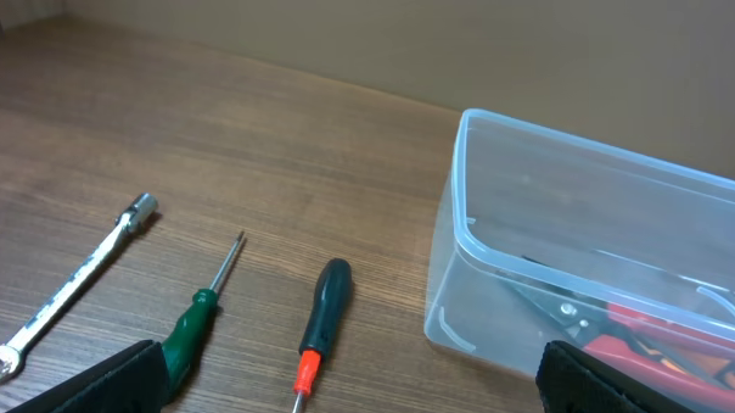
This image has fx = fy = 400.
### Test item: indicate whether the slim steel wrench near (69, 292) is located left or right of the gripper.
Left

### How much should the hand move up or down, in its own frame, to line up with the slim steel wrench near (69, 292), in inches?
Down 2.9 inches

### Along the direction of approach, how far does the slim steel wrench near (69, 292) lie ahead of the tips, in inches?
About 4.9 inches

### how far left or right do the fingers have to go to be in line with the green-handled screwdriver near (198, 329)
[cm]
Left 9.2 centimetres

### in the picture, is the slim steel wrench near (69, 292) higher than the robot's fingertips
Yes

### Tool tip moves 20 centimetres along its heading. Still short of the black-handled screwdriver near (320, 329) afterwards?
No

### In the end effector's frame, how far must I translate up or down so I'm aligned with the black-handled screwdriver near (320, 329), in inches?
Down 3.6 inches

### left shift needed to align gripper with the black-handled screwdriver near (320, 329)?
Yes

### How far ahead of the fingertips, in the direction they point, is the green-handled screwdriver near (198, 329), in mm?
About 109 millimetres

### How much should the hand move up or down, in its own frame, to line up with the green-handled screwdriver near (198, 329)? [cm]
Down 8.7 centimetres

